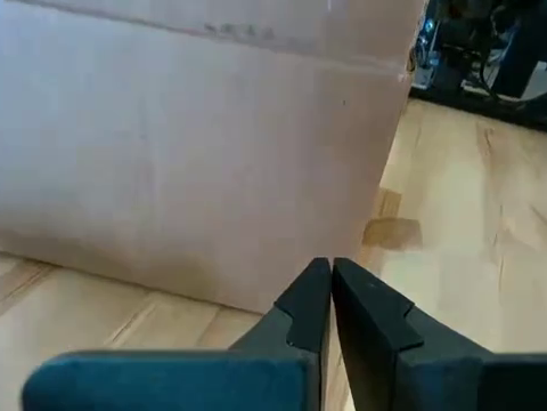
Query: Need to know the nearer one: the point at [432, 209] or the point at [219, 226].
Result: point at [219, 226]
Query: please estimate depth for the point at [52, 186]
Give it in millimeters. Leave out the unit.
Result: 192
Query: Compared with the point at [271, 337], is the point at [65, 191] farther from the camera?
Result: yes
Query: The point at [155, 290] — depth? Give it in millimeters. Leave out the unit.
Result: 215
Query: What's the depth to the point at [516, 18]? Give it in millimeters. Leave out the unit.
Result: 540
